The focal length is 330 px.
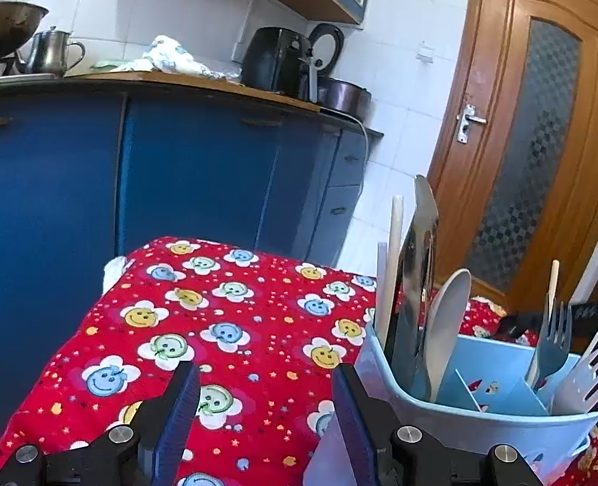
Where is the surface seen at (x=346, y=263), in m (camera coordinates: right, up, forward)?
(0.247, -0.103, 1.725)

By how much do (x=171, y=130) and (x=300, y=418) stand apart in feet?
1.807

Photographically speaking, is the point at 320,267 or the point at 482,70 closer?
the point at 320,267

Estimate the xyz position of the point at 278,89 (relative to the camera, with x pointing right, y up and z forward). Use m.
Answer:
(-0.061, 0.533, 1.076)

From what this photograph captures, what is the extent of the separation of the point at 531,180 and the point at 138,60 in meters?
1.466

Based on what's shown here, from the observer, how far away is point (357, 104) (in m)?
1.336

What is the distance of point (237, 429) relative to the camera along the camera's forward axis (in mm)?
185

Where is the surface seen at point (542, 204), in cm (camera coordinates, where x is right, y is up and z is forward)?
(106.7, 20.1, 117.5)

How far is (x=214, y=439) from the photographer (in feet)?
0.576

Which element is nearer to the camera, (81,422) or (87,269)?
(81,422)

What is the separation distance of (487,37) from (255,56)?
1022 mm

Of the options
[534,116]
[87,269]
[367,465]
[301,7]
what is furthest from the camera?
[301,7]

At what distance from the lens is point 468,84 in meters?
1.220

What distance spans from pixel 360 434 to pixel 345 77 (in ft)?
5.561

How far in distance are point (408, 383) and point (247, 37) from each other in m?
1.474

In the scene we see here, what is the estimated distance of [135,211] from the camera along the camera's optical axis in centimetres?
57.9

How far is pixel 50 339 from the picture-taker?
487 millimetres

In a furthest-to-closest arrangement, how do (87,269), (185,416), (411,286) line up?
(87,269) → (411,286) → (185,416)

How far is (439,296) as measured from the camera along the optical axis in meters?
0.140

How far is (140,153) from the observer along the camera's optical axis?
537 millimetres

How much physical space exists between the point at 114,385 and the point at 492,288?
61.68 inches

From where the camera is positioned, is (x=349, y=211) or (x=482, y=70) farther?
(x=349, y=211)

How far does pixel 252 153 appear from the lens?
2.680 ft
